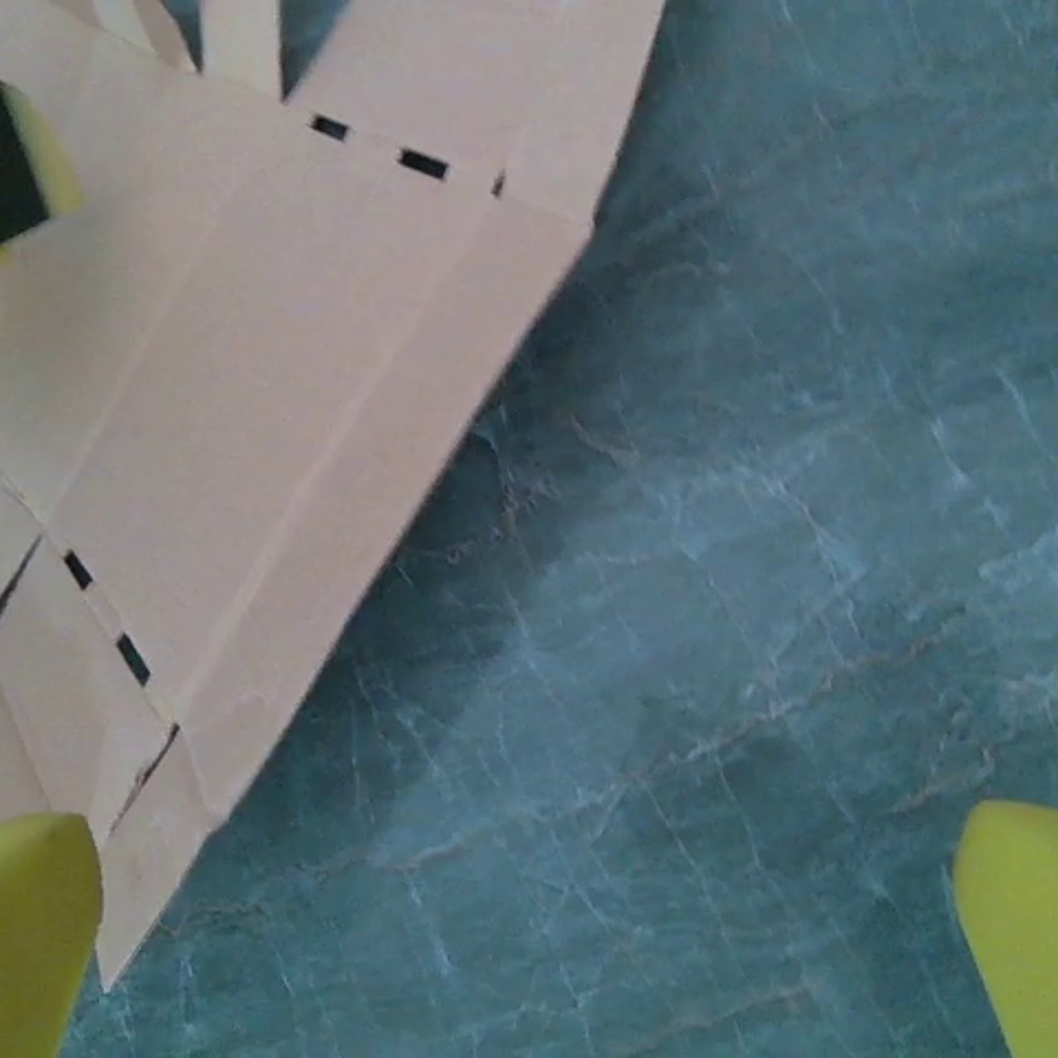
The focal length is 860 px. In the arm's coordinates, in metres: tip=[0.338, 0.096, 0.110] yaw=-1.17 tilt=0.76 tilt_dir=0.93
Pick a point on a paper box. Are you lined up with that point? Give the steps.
Paper box: at (219, 375)
Going straight down, the gripper lands at: (718, 768)
Gap right in the image ~ -0.130 m
Gap up in the image ~ 0.100 m
Image right, in the arm's axes = (cos(yaw), sin(yaw)) = (cos(-1.17), sin(-1.17)) = (0.390, -0.921)
Image up, in the arm's axes = (-sin(yaw), cos(yaw)) = (0.921, 0.390)
Move = gap right * image right + gap up * image up = -0.130 * (0.390, -0.921) + 0.100 * (0.921, 0.390) = (0.041, 0.159) m
Target = tip + move = (0.338, 0.096) + (0.041, 0.159) = (0.379, 0.255) m
Distance to move = sqrt(0.041**2 + 0.159**2) = 0.164 m
Lined up (within 0.02 m)? 0.164 >= 0.02, so no
